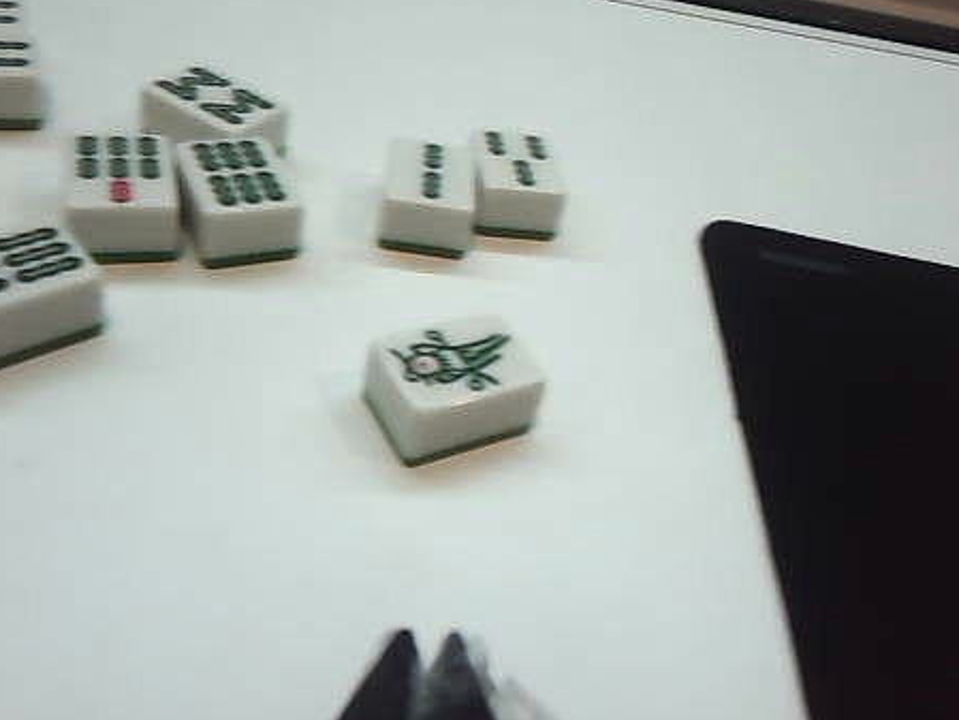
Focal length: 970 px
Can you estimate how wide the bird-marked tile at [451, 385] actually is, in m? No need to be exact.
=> 0.05 m.
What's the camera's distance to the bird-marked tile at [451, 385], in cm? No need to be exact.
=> 27 cm.
